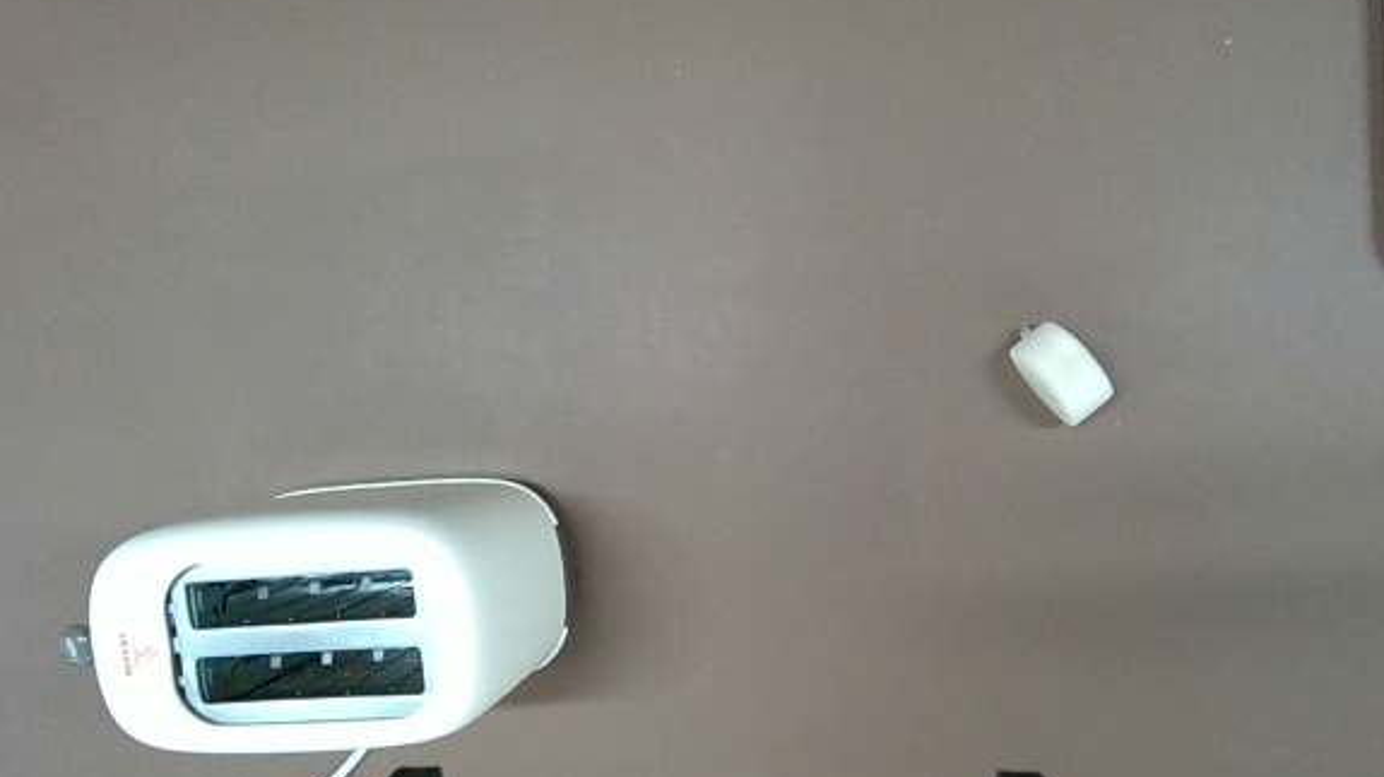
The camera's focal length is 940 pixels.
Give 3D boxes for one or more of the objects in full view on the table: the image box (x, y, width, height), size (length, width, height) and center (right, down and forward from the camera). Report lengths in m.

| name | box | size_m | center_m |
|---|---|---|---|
| small white plastic object | [89, 479, 479, 274] | [0.219, 0.134, 0.164] | [-0.200, 0.128, 0.578] |
| small white plastic object | [1009, 322, 105, 104] | [0.063, 0.038, 0.040] | [0.226, -0.011, 0.568] |

